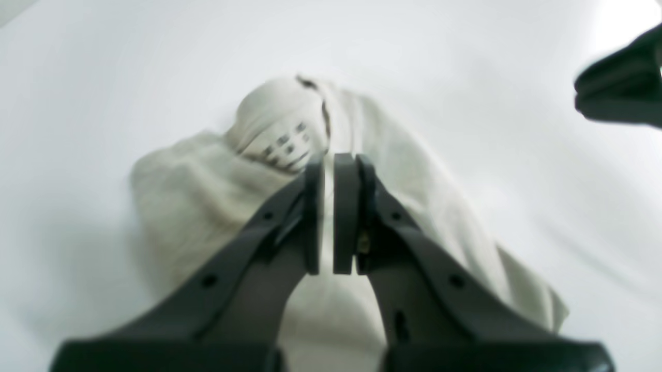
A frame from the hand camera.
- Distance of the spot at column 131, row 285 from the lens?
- 173 millimeters
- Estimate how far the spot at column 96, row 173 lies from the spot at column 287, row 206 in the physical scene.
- 191 millimeters
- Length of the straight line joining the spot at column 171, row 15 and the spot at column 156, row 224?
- 209 millimeters
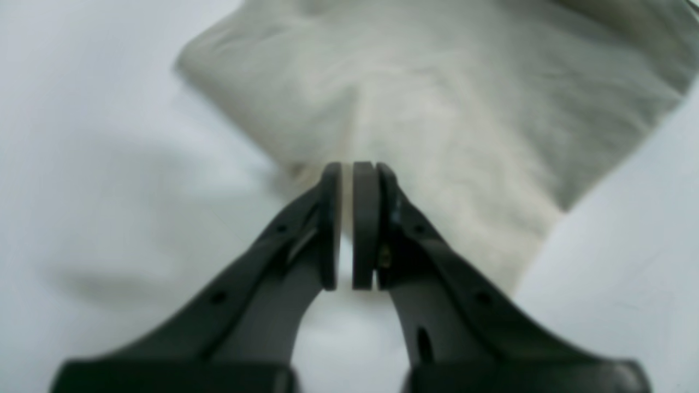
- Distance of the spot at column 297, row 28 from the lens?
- 157 millimeters
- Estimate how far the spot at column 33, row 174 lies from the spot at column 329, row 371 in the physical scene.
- 207 millimeters
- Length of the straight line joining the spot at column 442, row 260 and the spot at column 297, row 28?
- 145 millimeters
